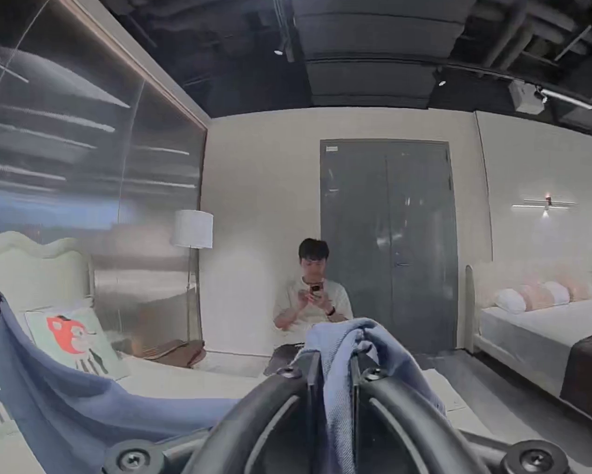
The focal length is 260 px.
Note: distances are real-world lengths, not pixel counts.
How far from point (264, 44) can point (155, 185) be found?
222.7 cm

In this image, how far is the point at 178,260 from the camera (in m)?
2.486

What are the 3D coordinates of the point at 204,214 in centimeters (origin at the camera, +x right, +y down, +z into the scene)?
(-75.7, -18.6, 211.1)

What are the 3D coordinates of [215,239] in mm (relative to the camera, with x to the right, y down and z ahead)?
(-892, 23, 2865)

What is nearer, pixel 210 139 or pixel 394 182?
pixel 394 182

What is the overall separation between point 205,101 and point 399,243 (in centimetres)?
299.8

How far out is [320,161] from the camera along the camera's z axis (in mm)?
2750

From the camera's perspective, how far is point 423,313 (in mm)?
2430

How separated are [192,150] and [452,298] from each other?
3.260m

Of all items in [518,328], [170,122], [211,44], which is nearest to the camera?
[518,328]

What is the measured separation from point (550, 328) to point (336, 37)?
8.940ft

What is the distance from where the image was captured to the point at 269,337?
2.660m

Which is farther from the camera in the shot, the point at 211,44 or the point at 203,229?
the point at 211,44

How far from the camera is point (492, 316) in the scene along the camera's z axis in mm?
1850

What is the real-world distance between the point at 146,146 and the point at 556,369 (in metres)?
3.431

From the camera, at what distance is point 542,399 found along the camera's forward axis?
1027 millimetres

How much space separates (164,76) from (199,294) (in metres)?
2.260

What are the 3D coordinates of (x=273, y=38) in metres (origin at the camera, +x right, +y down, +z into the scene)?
(-0.390, -2.456, 2.728)

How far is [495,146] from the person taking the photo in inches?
93.81

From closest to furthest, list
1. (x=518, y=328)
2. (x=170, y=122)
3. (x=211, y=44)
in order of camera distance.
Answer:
(x=518, y=328)
(x=170, y=122)
(x=211, y=44)

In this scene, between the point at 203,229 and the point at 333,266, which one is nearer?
the point at 203,229

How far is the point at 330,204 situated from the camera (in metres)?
2.692

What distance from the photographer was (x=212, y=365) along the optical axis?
237.7 cm
